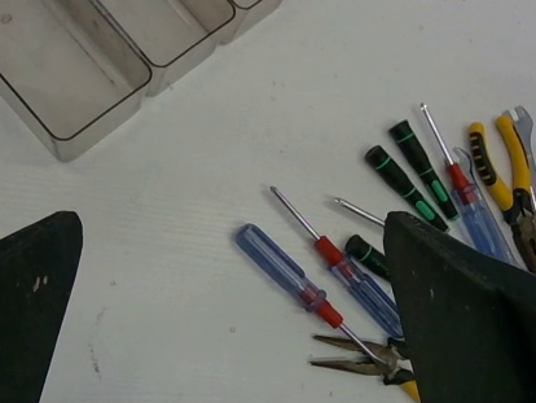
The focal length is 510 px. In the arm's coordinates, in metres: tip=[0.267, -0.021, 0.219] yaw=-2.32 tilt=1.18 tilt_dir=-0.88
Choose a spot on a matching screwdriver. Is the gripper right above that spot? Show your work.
Matching screwdriver: at (360, 285)
Spot straight below the gripper: (144, 273)
Error right in the picture ≈ 0.162 m
Error up in the picture ≈ -0.007 m
Picture right, in the arm's axes = (cos(yaw), sin(yaw)) = (cos(-2.32), sin(-2.32)) = (-0.681, -0.732)
Picture up, in the arm's axes = (-sin(yaw), cos(yaw)) = (0.732, -0.681)
Move = error right × picture right + error up × picture up = 0.162 × (-0.681, -0.732) + (-0.007) × (0.732, -0.681) = (-0.115, -0.114) m
Target = tip + move = (0.267, -0.021) + (-0.115, -0.114) = (0.152, -0.135) m
Distance to move = √((-0.115)² + (-0.114)²) = 0.162 m
Lined up (within 0.02 m)? 0.162 ≥ 0.02, so no
